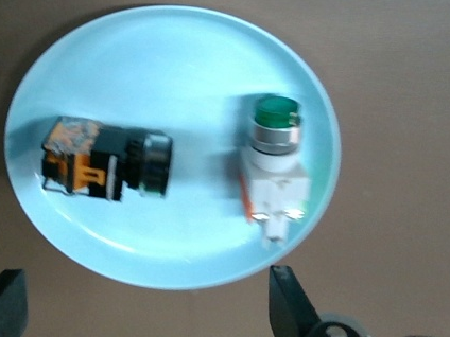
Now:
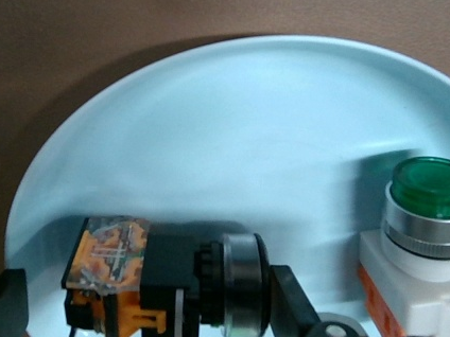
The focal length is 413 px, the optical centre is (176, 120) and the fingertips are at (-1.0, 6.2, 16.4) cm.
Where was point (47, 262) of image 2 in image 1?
[32, 146]
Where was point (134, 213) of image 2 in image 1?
[92, 117]
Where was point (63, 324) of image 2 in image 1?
[39, 178]
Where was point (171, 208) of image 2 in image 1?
[117, 118]
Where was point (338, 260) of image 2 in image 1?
[224, 164]
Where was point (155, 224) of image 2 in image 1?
[106, 125]
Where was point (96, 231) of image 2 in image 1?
[66, 124]
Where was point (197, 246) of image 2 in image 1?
[130, 138]
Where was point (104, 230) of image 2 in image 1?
[71, 124]
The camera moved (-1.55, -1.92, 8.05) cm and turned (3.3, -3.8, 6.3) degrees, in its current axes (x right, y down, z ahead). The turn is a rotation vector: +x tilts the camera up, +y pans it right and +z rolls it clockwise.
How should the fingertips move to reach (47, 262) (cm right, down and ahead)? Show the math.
Match in image 1: (32, 146)
Lens distortion: small
Corrected for the turn = (32, 146) rotated by (-3.3, 3.8, -6.3) degrees = (66, 183)
Parallax in y = 183 - 262 = -79 px
Pixels from centre = 183 - 120 = 63 px
Depth = (focal length * move down - pixels from centre * move ahead) / parallax = (413 * (-1.92) - 63 * 8.05) / (-79) = (-792.96 - 507.15) / (-79) = -1300.11 / (-79) = 16.5 cm
Right of the camera = (x - centre x) * depth / focal length = (47 - 176) * 16.5 / 413 = -5.2 cm
Down from the camera = (y - centre y) * depth / focal length = (262 - 120) * 16.5 / 413 = 5.7 cm
Offset = (right, down, depth) - fingertips = (-5.2, 5.7, 16.5) - (-1.0, 6.2, 16.4) = (-4.2, -0.5, 0.1) cm
Would closing now pinch that exact spot? maybe
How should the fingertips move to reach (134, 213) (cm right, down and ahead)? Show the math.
Match in image 1: (92, 117)
Lens distortion: small
Corrected for the turn = (92, 117) rotated by (-3.3, 3.8, -6.3) degrees = (121, 148)
Parallax in y = 148 - 213 = -65 px
Pixels from centre = 148 - 120 = 28 px
Depth = (focal length * move down - pixels from centre * move ahead) / parallax = (413 * (-1.92) - 28 * 8.05) / (-65) = (-792.96 - 225.4) / (-65) = -1018.36 / (-65) = 15.7 cm
Right of the camera = (x - centre x) * depth / focal length = (134 - 176) * 15.7 / 413 = -1.6 cm
Down from the camera = (y - centre y) * depth / focal length = (213 - 120) * 15.7 / 413 = 3.5 cm
Offset = (right, down, depth) - fingertips = (-1.6, 3.5, 15.7) - (-1.0, 6.2, 16.4) = (-0.6, -2.7, -0.7) cm
Would closing now pinch that exact spot? no
